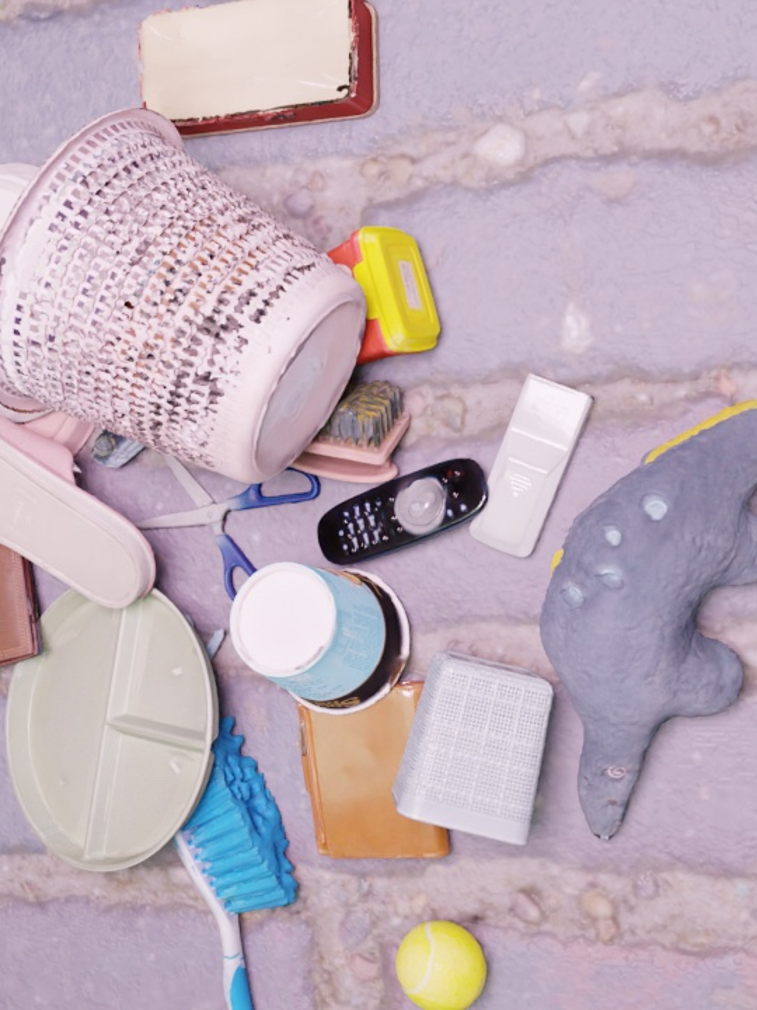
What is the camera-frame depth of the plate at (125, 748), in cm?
102.1
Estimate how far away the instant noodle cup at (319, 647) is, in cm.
91.9
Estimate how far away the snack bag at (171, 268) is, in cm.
100.4
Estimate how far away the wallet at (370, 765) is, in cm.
97.2
